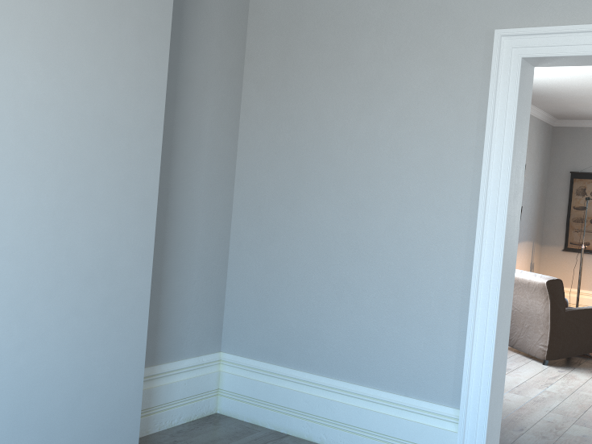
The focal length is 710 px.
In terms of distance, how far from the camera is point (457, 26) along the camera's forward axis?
139 inches

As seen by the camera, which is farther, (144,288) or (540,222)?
(540,222)

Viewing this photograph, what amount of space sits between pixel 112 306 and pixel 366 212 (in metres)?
1.40

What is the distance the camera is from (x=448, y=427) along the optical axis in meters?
3.49

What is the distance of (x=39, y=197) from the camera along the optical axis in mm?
2835

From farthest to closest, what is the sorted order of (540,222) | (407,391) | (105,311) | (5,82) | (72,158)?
(540,222) > (407,391) > (105,311) > (72,158) > (5,82)

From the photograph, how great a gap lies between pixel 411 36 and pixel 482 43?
384 mm

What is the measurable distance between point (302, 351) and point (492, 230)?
129 cm

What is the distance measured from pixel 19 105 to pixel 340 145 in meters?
1.74

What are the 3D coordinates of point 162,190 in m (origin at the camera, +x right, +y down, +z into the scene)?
(-0.71, -0.17, 3.79)

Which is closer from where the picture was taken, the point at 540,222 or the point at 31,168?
the point at 31,168

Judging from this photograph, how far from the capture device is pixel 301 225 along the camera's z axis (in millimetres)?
4023

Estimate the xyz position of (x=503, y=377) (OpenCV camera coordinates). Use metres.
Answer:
(1.04, 0.78, 3.56)

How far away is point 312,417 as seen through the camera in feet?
12.9

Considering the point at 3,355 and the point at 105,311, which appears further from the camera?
the point at 105,311

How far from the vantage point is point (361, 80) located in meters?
3.83

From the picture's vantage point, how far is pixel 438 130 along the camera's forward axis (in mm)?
3578

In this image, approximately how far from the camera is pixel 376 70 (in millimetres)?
3777

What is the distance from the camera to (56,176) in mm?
2895

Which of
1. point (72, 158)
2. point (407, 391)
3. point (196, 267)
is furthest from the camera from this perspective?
point (196, 267)

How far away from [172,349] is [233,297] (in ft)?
1.66

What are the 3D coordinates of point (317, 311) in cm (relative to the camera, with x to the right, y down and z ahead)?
(12, 49, 395)

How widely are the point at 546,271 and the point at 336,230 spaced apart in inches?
286
